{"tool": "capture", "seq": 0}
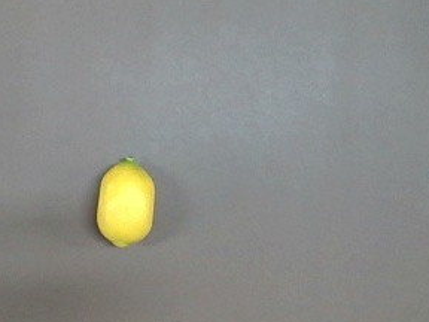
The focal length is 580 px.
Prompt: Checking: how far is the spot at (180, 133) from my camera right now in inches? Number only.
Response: 24.8

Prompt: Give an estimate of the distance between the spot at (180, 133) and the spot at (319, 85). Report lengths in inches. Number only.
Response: 6.3

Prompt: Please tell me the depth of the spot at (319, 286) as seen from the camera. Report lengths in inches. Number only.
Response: 25.9

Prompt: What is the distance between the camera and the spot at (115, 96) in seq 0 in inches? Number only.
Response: 24.4

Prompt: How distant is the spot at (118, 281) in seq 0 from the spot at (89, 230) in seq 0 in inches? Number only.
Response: 2.5

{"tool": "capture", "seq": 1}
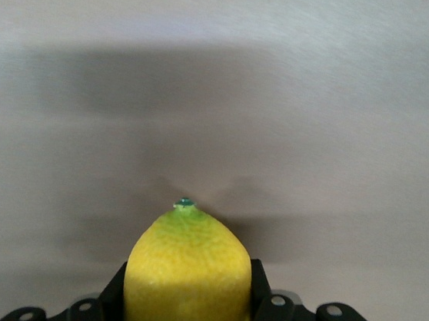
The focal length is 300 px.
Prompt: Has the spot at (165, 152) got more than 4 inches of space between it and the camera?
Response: yes

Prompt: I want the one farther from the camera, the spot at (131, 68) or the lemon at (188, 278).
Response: spot at (131, 68)

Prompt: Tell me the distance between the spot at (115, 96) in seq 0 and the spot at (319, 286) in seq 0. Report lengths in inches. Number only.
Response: 12.2

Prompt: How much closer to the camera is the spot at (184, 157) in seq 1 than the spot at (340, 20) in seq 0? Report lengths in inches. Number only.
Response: 19.3

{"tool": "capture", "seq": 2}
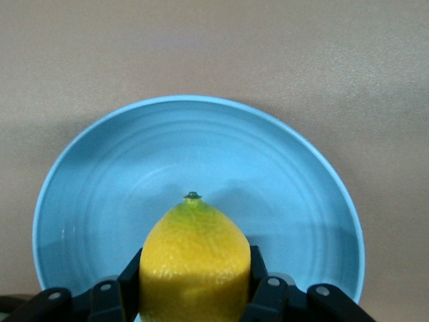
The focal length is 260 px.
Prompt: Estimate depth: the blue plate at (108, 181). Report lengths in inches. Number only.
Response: 6.5

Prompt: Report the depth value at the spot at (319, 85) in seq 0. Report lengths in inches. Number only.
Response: 25.6

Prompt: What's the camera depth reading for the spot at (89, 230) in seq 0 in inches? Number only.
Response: 24.4

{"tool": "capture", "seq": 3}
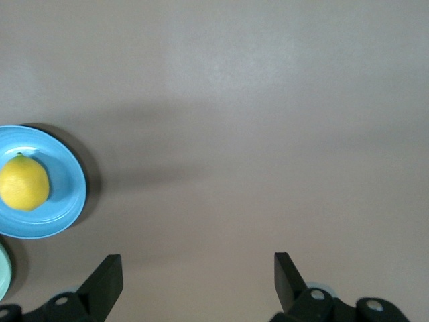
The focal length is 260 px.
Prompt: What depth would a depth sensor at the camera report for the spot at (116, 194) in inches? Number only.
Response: 18.4

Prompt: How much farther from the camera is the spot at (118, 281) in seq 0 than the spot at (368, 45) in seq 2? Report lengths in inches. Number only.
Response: 18.9

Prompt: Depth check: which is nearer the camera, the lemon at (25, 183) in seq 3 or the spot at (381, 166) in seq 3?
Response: lemon at (25, 183) in seq 3

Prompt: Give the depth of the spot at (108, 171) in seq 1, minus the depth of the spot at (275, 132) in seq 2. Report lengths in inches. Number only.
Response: 1.0

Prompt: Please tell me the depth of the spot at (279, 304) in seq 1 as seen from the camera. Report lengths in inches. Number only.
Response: 4.4

